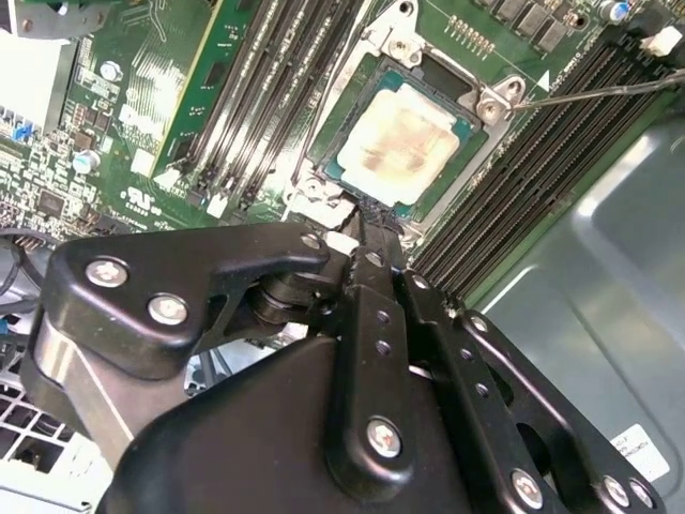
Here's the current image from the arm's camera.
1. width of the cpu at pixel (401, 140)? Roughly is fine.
Roughly 4 cm.
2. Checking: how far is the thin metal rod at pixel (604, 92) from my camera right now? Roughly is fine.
The thin metal rod at pixel (604, 92) sits about 17 cm away.
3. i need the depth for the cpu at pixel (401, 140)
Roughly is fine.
18 cm from the camera.
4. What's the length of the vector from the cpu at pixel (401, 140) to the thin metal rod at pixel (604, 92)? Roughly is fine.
approx 8 cm
